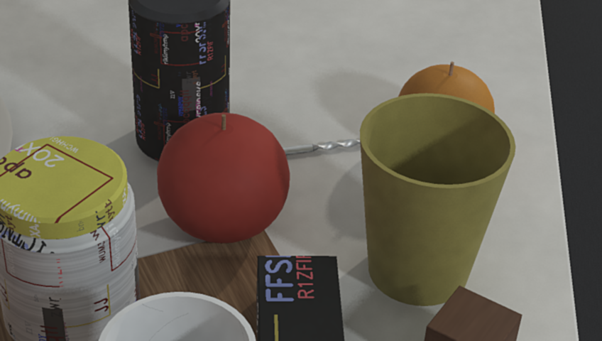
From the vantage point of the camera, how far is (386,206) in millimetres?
667

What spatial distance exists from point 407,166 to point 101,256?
0.685 ft

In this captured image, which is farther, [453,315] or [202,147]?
[202,147]

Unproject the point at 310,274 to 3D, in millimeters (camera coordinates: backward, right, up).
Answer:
(-676, 6, -60)

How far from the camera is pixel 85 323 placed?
0.65 meters

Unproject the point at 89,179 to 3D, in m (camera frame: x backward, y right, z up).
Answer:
(-0.626, -0.113, -0.005)

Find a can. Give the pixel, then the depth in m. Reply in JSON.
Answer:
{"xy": [177, 65], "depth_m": 0.754}

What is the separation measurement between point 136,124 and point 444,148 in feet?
0.72

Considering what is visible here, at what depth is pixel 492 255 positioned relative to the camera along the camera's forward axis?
0.75 metres

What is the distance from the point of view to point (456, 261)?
2.265ft

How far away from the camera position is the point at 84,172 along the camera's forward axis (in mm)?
630

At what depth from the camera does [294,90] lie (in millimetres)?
888

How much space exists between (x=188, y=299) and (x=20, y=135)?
0.31 m

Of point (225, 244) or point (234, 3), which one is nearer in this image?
point (225, 244)

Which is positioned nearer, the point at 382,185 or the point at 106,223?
the point at 106,223

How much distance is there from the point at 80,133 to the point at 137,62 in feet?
0.31

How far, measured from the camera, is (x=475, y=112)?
702 millimetres

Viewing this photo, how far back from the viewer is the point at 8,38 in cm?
92.7
